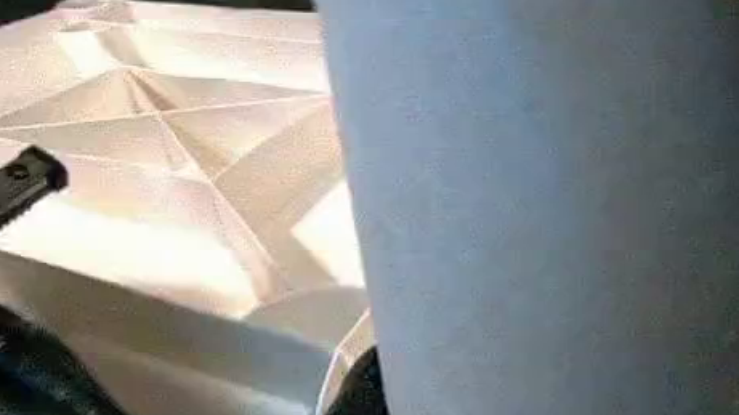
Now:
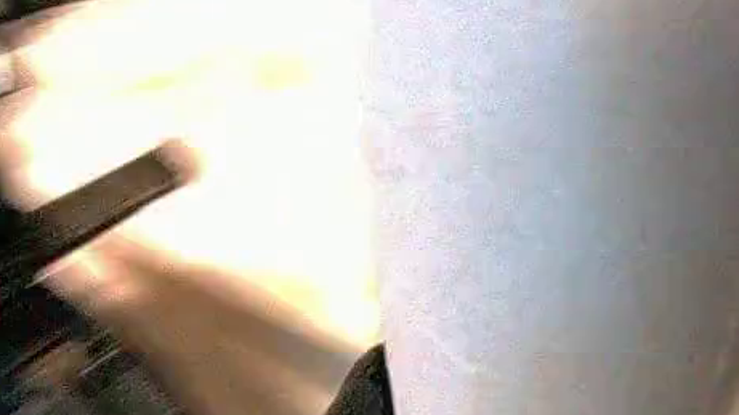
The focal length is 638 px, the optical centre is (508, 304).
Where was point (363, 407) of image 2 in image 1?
on the gripper
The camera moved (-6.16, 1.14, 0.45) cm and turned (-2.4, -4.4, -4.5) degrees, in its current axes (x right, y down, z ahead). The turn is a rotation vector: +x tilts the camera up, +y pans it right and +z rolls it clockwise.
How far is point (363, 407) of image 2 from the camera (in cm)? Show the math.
Match in image 1: it moves with the camera, so can't triangulate
Depth ≈ 8.0 cm
